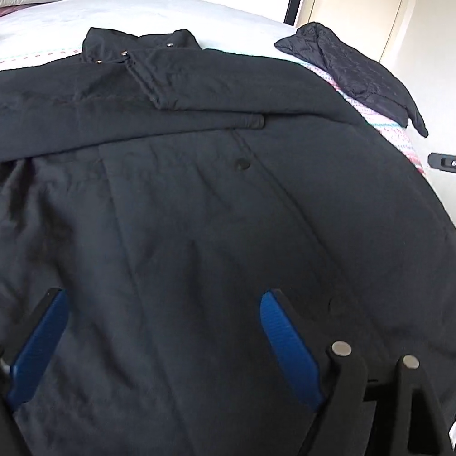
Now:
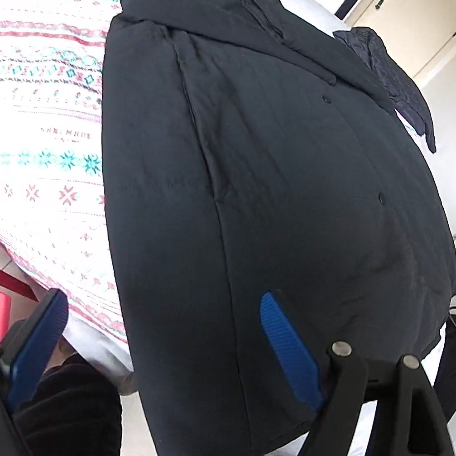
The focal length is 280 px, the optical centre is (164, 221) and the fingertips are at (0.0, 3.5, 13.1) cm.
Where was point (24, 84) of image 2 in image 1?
out of view
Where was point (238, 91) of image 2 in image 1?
[76, 232]
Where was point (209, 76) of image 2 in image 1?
[19, 238]
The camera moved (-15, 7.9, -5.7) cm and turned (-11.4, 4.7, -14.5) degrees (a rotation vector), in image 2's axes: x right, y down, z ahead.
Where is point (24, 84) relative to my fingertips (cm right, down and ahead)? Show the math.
In image 1: out of view, so can't triangulate
Estimated depth ≈ 19.5 cm
Right of the camera ≈ -11.9 cm
Down from the camera ≈ -11.7 cm
From the fingertips = (right, down, depth) - fingertips = (-11.9, -11.7, 19.5) - (0.0, 3.5, 13.1) = (-11.9, -15.2, 6.4) cm
Is that point where the fingertips would close? no
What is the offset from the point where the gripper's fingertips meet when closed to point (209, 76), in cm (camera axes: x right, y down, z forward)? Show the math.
In image 1: (19, 238)
Lens distortion: too large to triangulate
Estimated depth ≈ 22.1 cm
Right of the camera ≈ 4.0 cm
Down from the camera ≈ -12.9 cm
From the fingertips = (right, down, depth) - fingertips = (4.0, -12.9, 22.1) - (0.0, 3.5, 13.1) = (4.0, -16.4, 9.0) cm
Is that point where the fingertips would close? no
